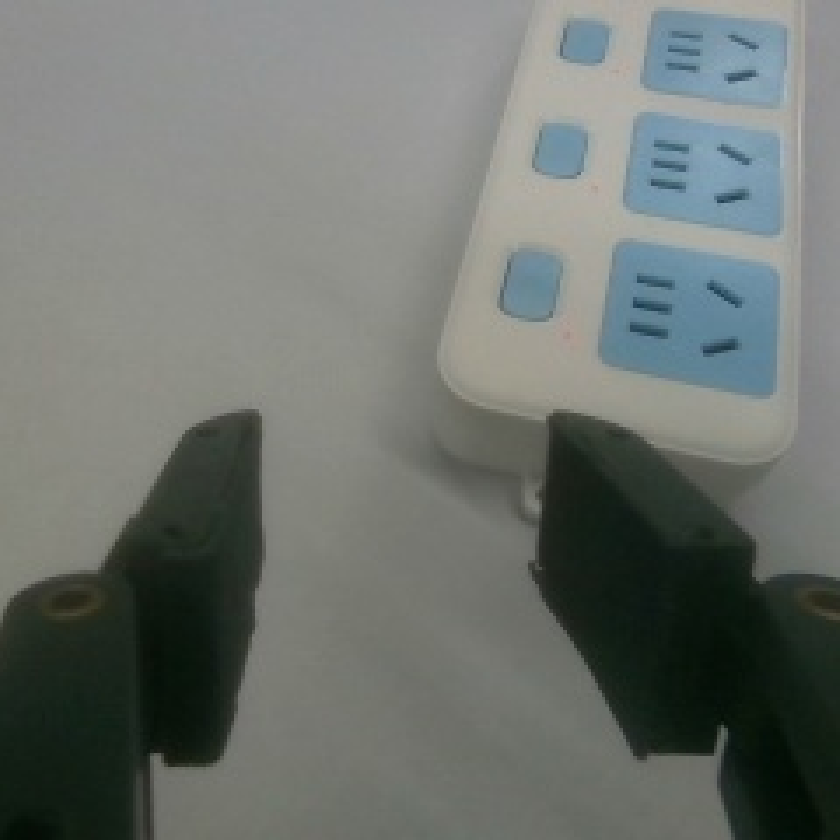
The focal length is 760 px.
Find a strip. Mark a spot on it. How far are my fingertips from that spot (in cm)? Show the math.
Where the fingertips would meet: pixel (394, 464), depth ~ 11.2 cm
Strip: pixel (645, 229), depth ~ 16.9 cm
Ahead = object depth - fingertip depth = 16.9 - 11.2 = 5.7 cm
Right of the fingertips ~ 6.1 cm
Down from the fingertips ~ -4.9 cm
Straight-line distance = sqrt(ahead**2 + right**2 + down**2) = sqrt(5.7**2 + 6.1**2 + (-4.9)**2) = 9.7 cm
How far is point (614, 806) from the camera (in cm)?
14.2
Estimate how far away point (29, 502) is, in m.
0.176
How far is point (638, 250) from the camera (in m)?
0.166
